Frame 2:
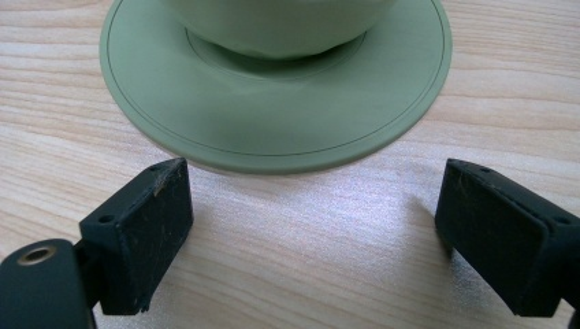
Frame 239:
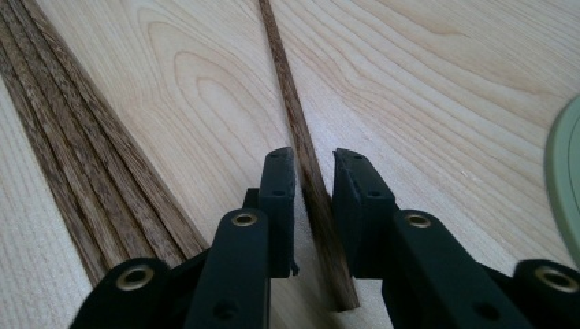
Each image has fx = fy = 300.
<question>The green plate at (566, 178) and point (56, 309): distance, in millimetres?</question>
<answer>about 185 millimeters</answer>
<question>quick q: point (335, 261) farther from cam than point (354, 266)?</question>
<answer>yes</answer>
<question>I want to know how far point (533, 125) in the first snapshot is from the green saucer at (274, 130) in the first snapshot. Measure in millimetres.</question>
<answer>about 103 millimeters</answer>
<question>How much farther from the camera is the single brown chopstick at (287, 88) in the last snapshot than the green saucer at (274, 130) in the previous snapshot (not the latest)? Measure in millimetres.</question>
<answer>27 millimeters</answer>
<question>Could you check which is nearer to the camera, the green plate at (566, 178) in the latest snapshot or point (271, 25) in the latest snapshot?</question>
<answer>the green plate at (566, 178) in the latest snapshot</answer>
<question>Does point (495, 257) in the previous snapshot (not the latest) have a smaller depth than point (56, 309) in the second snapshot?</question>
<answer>yes</answer>
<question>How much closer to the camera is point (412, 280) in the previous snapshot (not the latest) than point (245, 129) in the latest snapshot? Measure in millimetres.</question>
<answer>35 millimeters</answer>
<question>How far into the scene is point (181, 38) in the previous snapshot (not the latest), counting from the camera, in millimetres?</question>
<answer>about 133 millimeters</answer>
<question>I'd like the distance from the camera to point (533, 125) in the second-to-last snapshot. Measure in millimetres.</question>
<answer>about 117 millimeters</answer>
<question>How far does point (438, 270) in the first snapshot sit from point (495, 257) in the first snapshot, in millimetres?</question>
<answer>about 27 millimeters</answer>
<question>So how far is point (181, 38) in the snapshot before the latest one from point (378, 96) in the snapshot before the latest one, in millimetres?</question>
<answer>about 90 millimeters</answer>
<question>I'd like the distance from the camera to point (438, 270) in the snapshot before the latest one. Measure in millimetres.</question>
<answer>about 92 millimeters</answer>
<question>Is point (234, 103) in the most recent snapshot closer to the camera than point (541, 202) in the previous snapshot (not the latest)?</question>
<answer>no</answer>
